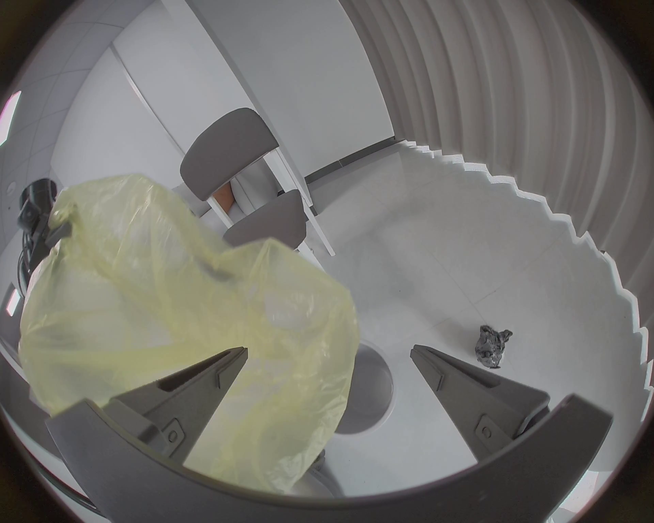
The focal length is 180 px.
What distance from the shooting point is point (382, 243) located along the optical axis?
879mm

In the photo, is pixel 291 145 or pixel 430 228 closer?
pixel 430 228

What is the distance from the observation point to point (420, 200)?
96.2 cm

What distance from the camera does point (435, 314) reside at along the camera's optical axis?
557 mm

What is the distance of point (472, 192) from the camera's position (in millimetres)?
812

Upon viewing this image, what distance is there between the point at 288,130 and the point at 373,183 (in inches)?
39.50

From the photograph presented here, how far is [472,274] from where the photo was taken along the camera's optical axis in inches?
22.47

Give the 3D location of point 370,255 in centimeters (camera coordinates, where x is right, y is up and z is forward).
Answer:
(21.2, 3.0, 86.5)

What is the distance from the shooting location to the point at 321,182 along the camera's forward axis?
1742 millimetres

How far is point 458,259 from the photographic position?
2.095 feet

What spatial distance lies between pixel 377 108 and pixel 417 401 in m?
2.253

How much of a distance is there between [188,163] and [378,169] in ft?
4.653

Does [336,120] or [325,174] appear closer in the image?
[336,120]

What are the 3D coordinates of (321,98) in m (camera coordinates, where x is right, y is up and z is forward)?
(-0.063, 1.543, 1.300)

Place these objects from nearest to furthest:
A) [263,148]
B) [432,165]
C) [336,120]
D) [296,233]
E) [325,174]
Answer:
[296,233], [263,148], [432,165], [336,120], [325,174]

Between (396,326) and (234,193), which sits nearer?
(396,326)

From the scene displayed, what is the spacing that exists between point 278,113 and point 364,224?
1.395 m

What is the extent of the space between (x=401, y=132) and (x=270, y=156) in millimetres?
1675

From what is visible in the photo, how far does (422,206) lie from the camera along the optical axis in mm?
916

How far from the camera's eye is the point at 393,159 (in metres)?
1.461

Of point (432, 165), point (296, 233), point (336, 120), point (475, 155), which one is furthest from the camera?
point (336, 120)

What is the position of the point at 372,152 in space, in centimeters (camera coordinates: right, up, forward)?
(49.3, 121.4, 174.2)

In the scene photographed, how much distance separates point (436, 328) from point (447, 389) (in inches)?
23.32
